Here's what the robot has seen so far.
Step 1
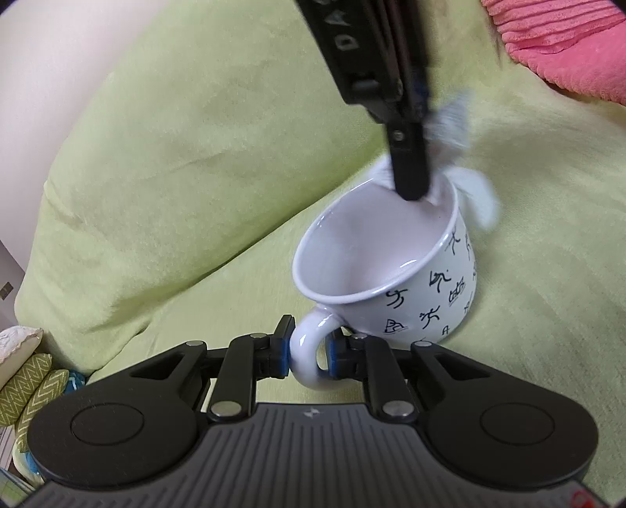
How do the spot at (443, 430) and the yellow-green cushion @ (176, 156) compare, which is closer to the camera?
the spot at (443, 430)

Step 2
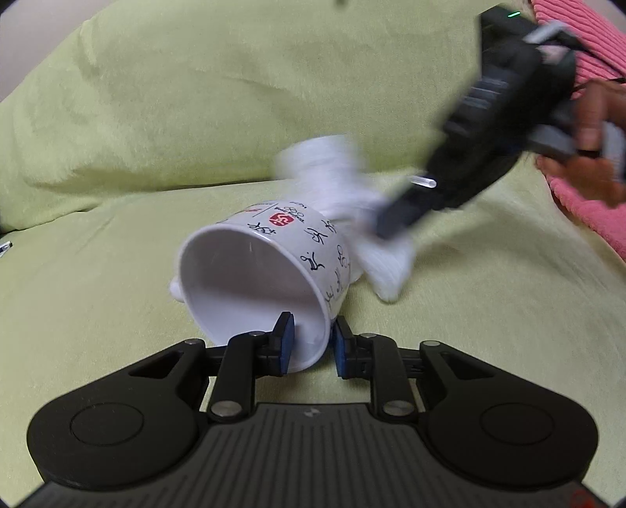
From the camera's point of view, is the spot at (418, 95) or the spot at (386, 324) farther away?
the spot at (418, 95)

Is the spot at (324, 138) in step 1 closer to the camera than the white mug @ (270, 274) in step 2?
no

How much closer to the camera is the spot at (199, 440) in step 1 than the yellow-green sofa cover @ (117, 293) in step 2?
25.1 centimeters

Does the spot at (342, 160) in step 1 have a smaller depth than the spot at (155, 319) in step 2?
no

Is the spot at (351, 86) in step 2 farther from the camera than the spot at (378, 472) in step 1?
yes

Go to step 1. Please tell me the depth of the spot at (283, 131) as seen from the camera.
46.1 centimeters

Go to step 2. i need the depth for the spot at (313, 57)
44.3 centimeters

